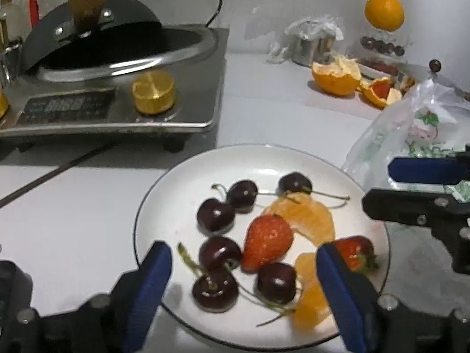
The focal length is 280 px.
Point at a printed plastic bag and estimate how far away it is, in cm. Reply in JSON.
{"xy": [434, 122], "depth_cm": 29.2}
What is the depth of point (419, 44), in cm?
64.9
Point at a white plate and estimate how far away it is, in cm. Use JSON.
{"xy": [167, 211], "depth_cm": 21.1}
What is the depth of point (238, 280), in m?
0.178
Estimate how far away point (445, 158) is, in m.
0.145
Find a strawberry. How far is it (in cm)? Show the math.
Location: (269, 236)
Edges: (264, 264), (273, 214)
Size in pixels = √((273 - 264)² + (264 - 214)²) = 51 px
Physical size ≈ 3.3 cm
Distance from the camera = focal length × physical size / size in pixels = 280 × 3.3 / 51 = 18.1 cm
